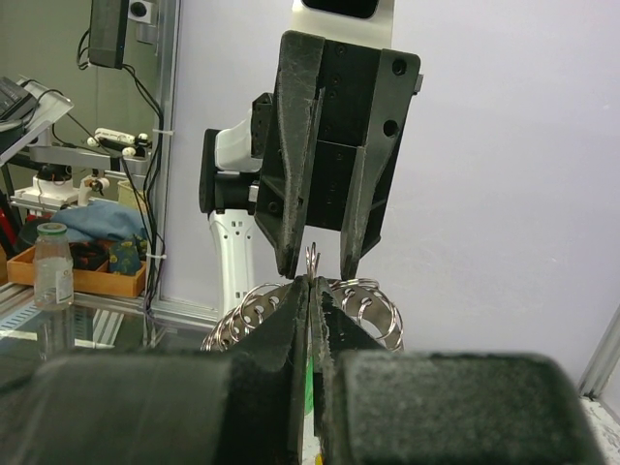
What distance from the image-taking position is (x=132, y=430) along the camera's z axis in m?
0.030

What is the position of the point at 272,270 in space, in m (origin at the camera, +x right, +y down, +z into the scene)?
(-0.090, 0.075, 0.838)

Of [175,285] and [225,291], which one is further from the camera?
[175,285]

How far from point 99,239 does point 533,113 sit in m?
0.996

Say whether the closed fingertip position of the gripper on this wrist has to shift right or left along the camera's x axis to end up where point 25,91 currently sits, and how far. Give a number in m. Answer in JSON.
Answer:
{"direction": "left", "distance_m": 0.425}

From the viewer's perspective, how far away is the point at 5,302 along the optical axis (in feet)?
2.409

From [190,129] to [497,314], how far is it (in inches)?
29.86

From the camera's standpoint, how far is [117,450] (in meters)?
0.029

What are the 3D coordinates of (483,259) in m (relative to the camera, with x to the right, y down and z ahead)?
(0.359, 0.047, 0.797)

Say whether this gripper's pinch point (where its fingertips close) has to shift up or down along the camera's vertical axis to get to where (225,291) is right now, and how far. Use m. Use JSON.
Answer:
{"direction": "down", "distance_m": 0.057}

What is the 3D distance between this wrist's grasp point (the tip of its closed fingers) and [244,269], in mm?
408

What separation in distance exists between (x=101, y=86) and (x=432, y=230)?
229.2cm

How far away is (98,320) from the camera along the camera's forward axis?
2.568ft

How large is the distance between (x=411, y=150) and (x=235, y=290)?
0.436m

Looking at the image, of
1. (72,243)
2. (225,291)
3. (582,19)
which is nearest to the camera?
(225,291)

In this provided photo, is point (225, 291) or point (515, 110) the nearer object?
point (225, 291)

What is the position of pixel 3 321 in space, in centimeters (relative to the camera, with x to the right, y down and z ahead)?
(-56.5, 15.4, 68.3)

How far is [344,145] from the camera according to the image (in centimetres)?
21.0

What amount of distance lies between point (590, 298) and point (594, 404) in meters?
0.228

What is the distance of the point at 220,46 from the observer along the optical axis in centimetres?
69.2

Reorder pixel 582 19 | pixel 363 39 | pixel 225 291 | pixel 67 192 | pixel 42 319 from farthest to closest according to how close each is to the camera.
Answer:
pixel 67 192 → pixel 42 319 → pixel 582 19 → pixel 225 291 → pixel 363 39

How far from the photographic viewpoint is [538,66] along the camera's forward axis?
0.678m

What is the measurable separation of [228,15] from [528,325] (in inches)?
34.91

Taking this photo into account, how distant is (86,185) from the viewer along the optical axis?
1.252 meters

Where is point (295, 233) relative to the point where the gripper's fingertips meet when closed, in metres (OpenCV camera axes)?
(-0.007, -0.020, 0.010)

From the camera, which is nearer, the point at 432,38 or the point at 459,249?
the point at 432,38

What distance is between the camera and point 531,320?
2.740ft
